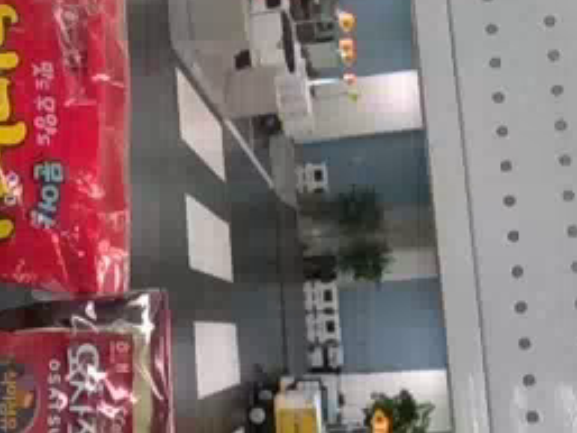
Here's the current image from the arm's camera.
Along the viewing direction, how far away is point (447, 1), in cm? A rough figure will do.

44 centimeters

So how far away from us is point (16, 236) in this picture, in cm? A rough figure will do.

39 centimeters

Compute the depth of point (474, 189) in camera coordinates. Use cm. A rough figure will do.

42 centimeters

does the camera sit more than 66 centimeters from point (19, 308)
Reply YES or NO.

NO

